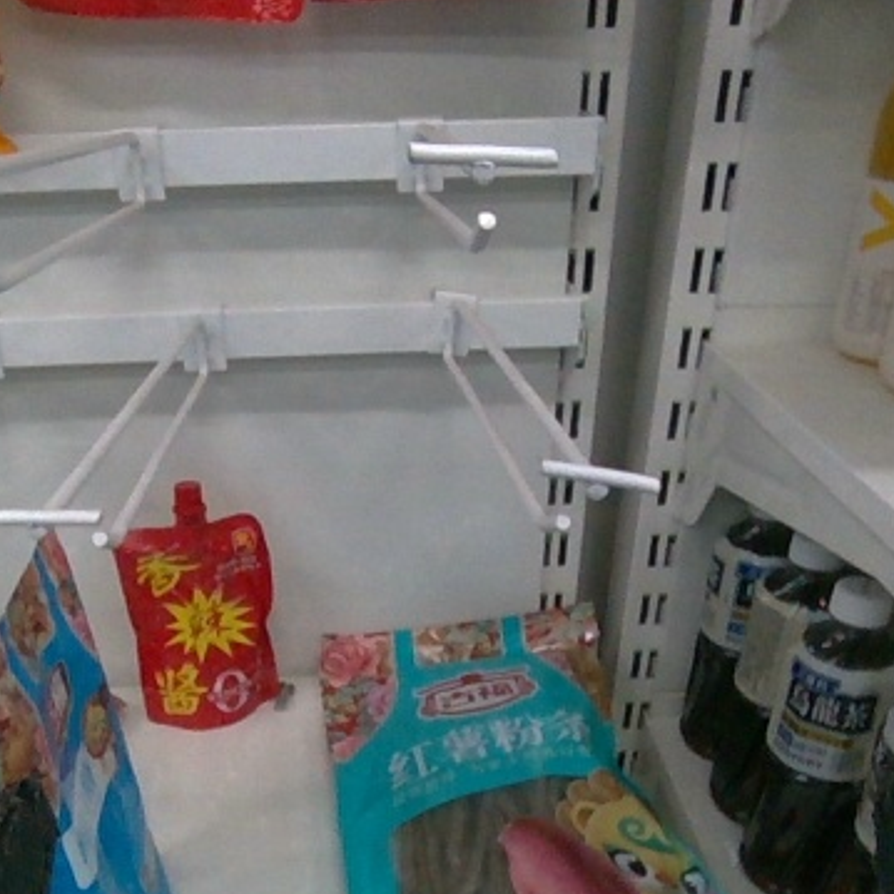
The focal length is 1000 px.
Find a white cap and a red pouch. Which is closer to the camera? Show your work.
White cap: at (857, 603), depth ≈ 53.6 cm
Red pouch: at (192, 578), depth ≈ 64.8 cm
Depths: 53.6 < 64.8
Closer: white cap
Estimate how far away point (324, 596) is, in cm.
72.0
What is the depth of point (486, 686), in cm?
65.9
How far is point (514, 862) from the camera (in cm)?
51.4
